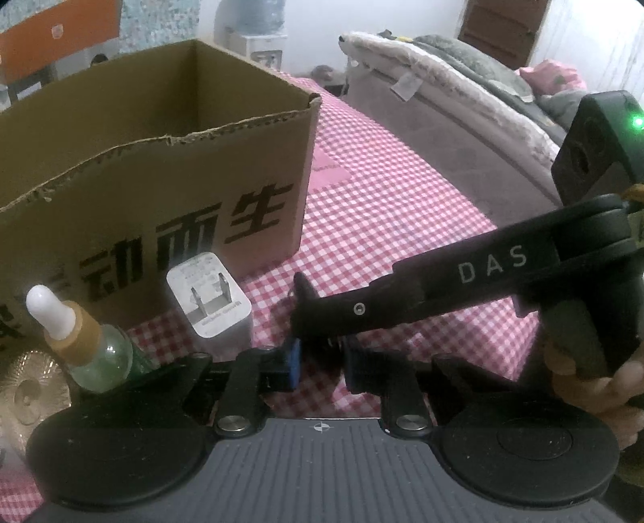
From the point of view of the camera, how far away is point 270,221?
0.525ft

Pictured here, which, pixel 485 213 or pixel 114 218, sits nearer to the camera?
pixel 114 218

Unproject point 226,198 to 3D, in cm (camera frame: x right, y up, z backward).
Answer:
(-4.4, 3.0, -12.8)

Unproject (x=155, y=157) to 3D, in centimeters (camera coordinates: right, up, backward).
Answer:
(-6.0, 3.8, -9.1)

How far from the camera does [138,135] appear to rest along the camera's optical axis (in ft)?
0.79

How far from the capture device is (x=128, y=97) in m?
0.21

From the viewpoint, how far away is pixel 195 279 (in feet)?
0.42

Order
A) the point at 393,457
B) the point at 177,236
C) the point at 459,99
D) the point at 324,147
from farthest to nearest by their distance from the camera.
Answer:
the point at 459,99, the point at 324,147, the point at 177,236, the point at 393,457

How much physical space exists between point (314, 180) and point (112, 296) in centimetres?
18.9

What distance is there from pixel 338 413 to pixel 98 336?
0.12m

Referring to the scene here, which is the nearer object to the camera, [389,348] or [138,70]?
[389,348]

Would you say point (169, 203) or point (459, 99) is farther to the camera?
point (459, 99)

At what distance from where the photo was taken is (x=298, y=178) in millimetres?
147

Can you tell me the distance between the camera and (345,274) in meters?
0.20

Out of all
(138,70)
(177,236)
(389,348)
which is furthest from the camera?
(138,70)

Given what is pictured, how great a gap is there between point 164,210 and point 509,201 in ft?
1.75

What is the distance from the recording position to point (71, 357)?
2.84 inches

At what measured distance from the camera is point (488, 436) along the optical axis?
0.171 feet

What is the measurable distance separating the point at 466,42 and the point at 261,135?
3.02 metres

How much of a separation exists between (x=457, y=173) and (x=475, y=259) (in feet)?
1.79

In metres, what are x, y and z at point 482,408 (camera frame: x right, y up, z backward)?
(0.039, -0.036, -0.062)

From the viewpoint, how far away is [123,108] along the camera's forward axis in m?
0.21
